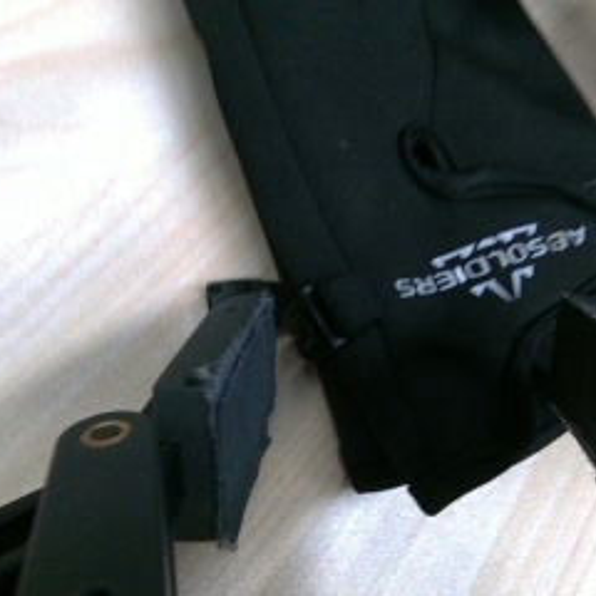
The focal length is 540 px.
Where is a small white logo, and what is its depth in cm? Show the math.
Pixel: (505, 254)
Opposite edges: (483, 238), (507, 301)
Apparent size = √((507 − 483)² + (301 − 238)²) = 67 px
Physical size ≈ 1.5 cm
Depth = focal length × physical size / apparent size = 540 × 1.5 / 67 = 12.1 cm
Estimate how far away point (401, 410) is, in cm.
9.8
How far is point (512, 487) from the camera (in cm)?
13.9
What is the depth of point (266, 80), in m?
0.113
